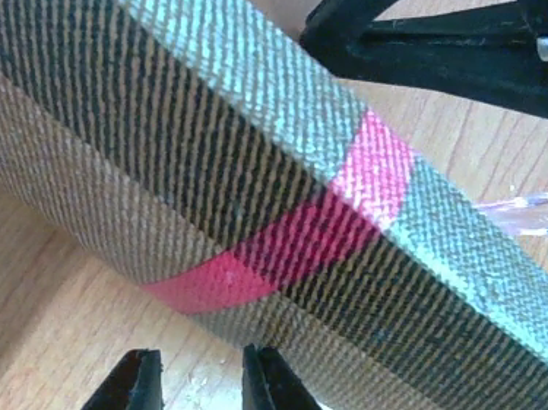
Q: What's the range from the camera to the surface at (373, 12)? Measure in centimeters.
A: 14.2 cm
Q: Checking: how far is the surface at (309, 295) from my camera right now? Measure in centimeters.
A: 7.2 cm
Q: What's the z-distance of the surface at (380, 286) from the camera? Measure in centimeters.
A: 6.7 cm
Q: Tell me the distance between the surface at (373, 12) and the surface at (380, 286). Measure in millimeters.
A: 95 mm
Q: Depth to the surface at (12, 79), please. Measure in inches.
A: 2.4 in
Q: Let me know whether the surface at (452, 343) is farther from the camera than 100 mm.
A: no
